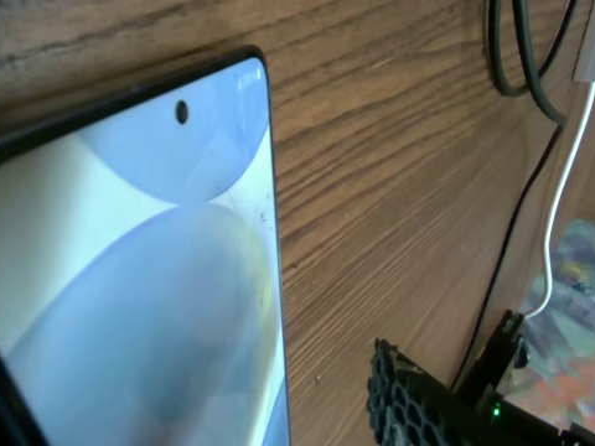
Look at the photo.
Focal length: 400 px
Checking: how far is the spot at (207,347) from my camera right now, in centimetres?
The range from the camera to the spot at (207,347) is 9.9cm.
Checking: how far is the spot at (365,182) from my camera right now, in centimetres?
The range from the camera to the spot at (365,182) is 15.1cm.
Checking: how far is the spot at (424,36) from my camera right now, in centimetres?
The range from the camera to the spot at (424,36) is 15.2cm.
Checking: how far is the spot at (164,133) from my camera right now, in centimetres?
The range from the camera to the spot at (164,133) is 7.4cm.
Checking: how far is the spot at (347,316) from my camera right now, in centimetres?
The range from the camera to the spot at (347,316) is 17.5cm.
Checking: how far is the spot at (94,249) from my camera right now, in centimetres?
The range from the camera to the spot at (94,249) is 6.7cm.
